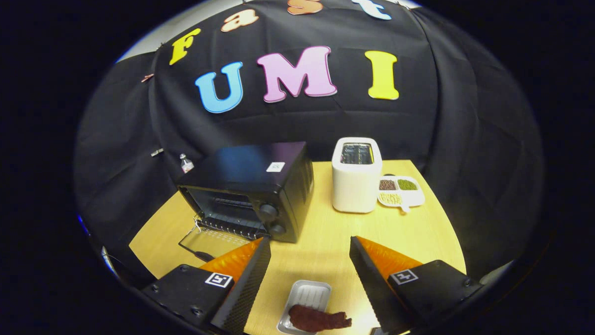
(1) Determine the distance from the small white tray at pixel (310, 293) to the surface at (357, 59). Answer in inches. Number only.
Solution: 36.7
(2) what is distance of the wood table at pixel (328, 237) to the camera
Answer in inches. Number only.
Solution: 13.4
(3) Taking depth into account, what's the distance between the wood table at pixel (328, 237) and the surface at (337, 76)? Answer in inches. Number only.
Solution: 28.6
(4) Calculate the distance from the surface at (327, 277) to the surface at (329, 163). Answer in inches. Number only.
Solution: 19.2
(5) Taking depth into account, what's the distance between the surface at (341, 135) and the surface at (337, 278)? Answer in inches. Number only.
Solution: 27.3
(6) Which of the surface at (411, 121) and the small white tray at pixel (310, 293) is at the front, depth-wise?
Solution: small white tray at pixel (310, 293)
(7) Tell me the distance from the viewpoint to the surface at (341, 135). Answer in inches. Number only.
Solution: 30.0
